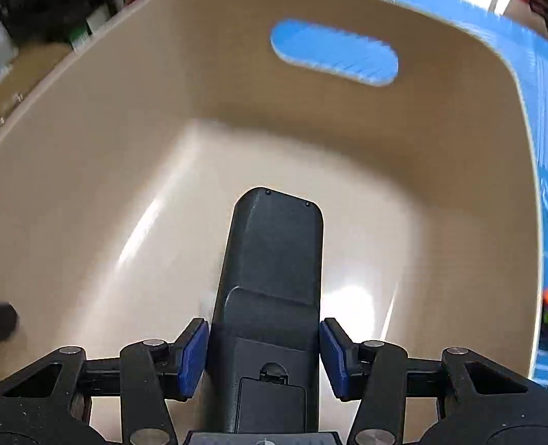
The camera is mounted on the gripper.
Q1. Please tell me the depth of the surface at [13, 324] as seen from the camera. No need to be exact. Reply in plain English.
A1. Around 142 mm.

Q2. Need depth of the surface at [280, 390] from the camera. No need to be exact. Reply in plain English.
A2. Approximately 116 mm.

Q3. Find the depth of the surface at [151, 324]. No need to be exact. Reply in plain English.
A3. Depth: 210 mm.

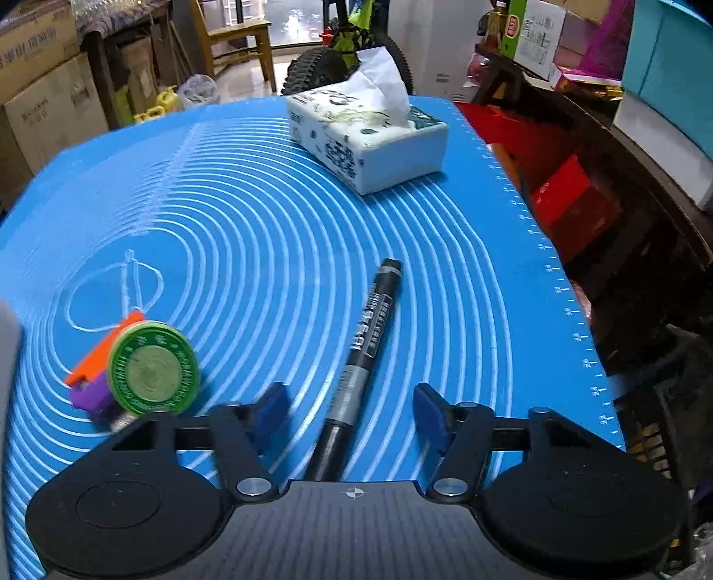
Q4. Please tell me the depth of the surface at [446, 321] as seen from the camera. No need to be exact. Reply in plain English.
A4. Around 194 mm.

Q5. Need depth of the surface at [497, 464] from the camera. No need to be exact. Reply in plain English.
A5. Approximately 143 mm.

Q6. Find the depth of the surface at [226, 386]. No need to be exact. Reply in plain English.
A6. Depth: 168 mm.

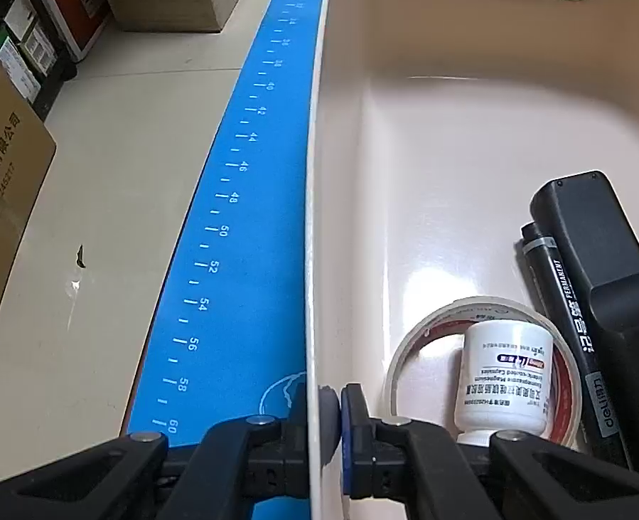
Q7. Please tell me the depth of the surface at [493, 159] as seen from the camera. No need to be exact. Reply in plain English.
A7. Around 271 mm.

Q8. Need depth of the surface at [495, 395] from the camera. No need to be exact. Reply in plain English.
A8. Approximately 182 mm.

Q9. Find the depth of the surface at [419, 377]. No need to be exact. Reply in plain English.
A9. Depth: 217 mm.

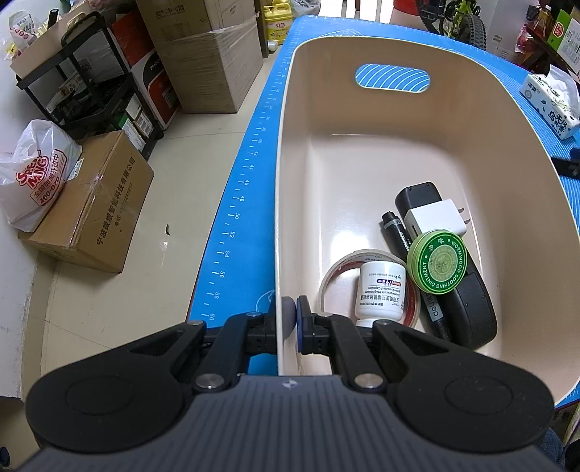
Q10. Please tell me the depth of the surface at [122, 232] as seen from the camera. No need to be exact. Reply in plain English.
A10. Around 735 mm.

Q11. Need depth of the surface at [418, 196] from the camera. No need to be exact. Reply in plain English.
A11. Approximately 235 mm.

Q12. Find the depth of the surface at [243, 335]. No need to be exact. Reply in plain English.
A12. Depth: 86 mm.

